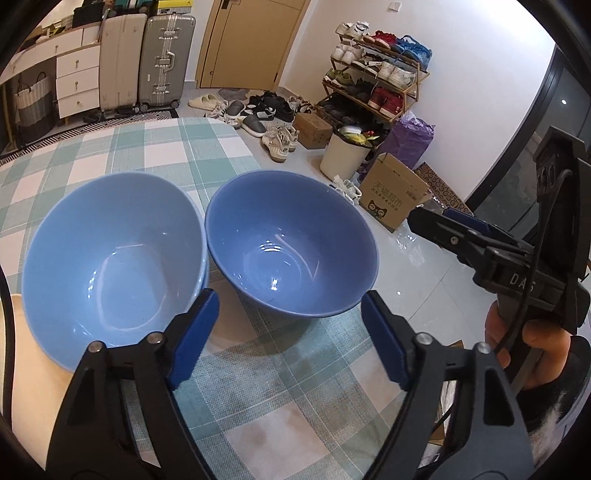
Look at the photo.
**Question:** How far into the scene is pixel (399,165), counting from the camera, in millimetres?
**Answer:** Roughly 1335 millimeters.

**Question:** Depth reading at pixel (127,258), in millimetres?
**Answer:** It's 234 millimeters away.

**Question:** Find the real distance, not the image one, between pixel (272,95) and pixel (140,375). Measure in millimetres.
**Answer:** My estimate is 2689 millimeters.

